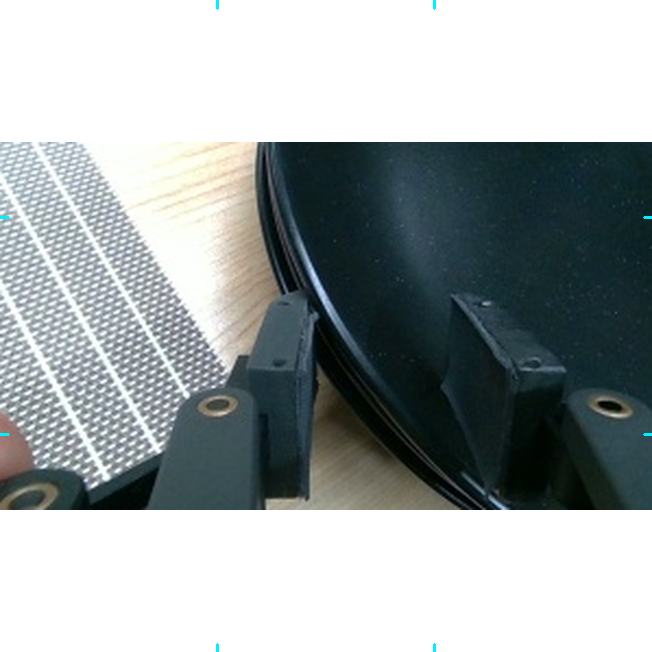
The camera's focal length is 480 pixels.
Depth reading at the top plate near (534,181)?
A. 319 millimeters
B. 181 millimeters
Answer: B
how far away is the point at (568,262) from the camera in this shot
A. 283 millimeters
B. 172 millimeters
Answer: B
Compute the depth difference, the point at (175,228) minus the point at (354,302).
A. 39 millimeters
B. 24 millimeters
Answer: A
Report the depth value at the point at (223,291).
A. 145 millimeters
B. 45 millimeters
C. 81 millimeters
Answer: A
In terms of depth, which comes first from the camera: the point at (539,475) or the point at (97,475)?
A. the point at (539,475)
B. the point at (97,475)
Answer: A
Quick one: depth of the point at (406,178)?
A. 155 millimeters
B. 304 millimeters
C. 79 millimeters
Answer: A
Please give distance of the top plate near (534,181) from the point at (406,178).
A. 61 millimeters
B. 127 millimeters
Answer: A
